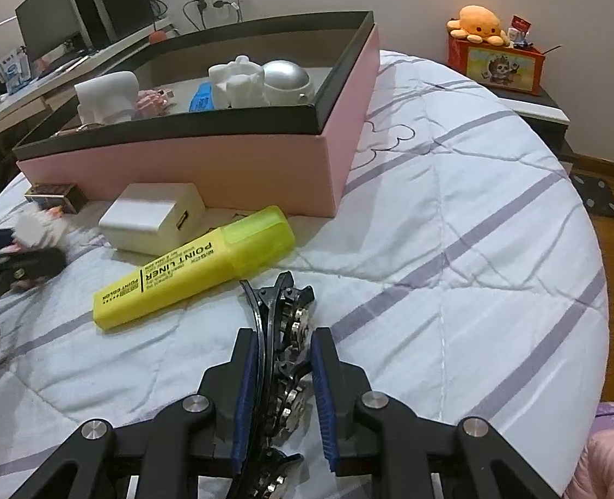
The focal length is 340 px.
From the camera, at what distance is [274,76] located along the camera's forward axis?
0.196 m

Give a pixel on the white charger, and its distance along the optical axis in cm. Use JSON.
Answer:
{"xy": [151, 218], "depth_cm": 15.7}

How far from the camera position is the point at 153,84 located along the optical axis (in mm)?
361

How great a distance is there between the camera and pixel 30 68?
1.252 meters

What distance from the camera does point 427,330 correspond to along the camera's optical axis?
0.117 meters

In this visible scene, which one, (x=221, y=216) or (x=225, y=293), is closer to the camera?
(x=225, y=293)

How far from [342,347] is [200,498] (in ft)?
0.242

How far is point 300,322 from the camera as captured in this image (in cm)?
11.9

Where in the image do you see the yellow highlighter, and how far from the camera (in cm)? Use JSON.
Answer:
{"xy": [192, 267], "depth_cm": 13.8}

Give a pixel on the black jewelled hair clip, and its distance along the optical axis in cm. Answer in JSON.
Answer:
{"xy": [279, 373], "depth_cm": 10.4}

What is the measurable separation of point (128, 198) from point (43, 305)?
0.084 m

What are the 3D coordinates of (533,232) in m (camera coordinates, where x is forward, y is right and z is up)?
(0.138, 0.112, 0.009)

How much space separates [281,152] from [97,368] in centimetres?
12.8

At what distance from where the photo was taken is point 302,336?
0.117m

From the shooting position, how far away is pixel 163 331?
5.24 inches

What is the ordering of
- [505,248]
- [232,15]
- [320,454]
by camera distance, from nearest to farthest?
[320,454] → [505,248] → [232,15]

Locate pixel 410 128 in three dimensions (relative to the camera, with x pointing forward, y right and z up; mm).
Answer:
(208, 70, 81)

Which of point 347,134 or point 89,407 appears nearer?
point 89,407

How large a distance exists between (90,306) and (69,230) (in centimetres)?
8.6

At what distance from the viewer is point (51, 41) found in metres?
1.017
